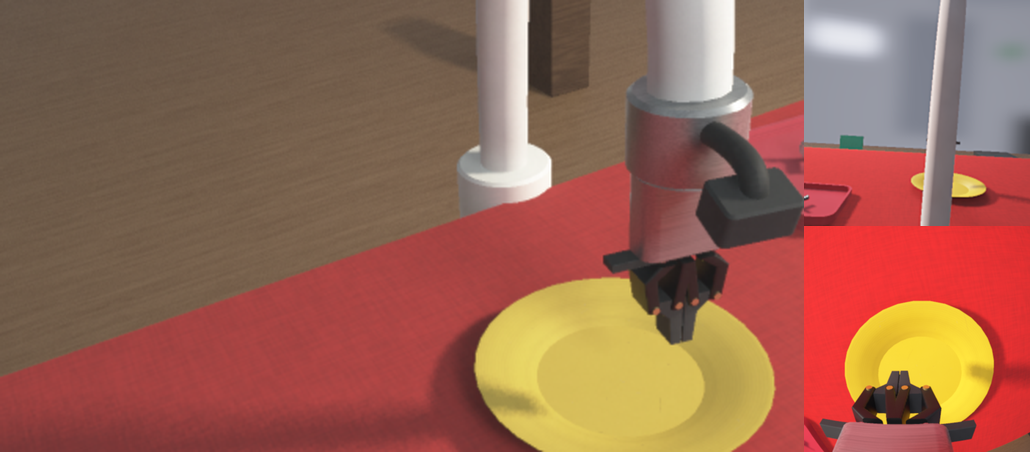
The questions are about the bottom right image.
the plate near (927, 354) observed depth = 0.19 m
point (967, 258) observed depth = 0.16 m
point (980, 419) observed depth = 0.23 m
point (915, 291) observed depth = 0.17 m
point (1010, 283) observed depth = 0.17 m
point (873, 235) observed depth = 0.15 m
